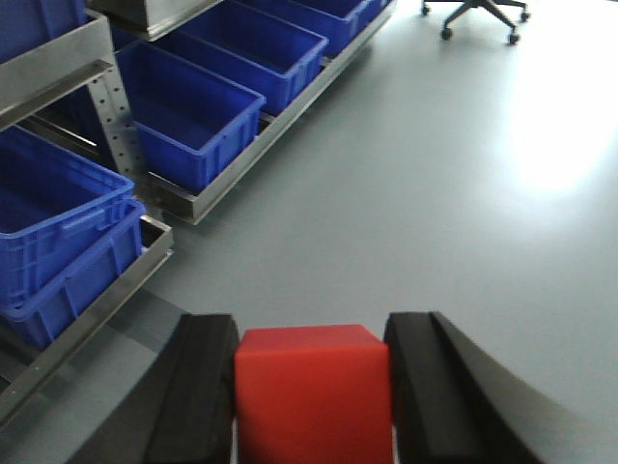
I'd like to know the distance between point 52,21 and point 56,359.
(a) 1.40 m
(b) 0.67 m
b
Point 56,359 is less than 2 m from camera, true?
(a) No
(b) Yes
b
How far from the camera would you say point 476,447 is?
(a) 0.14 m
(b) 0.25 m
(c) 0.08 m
c
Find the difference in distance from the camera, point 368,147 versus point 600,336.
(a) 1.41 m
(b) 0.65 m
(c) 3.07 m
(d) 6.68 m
b
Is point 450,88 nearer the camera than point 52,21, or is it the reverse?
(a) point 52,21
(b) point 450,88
a
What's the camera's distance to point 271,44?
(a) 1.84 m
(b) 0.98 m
a
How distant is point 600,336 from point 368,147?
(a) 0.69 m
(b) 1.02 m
b
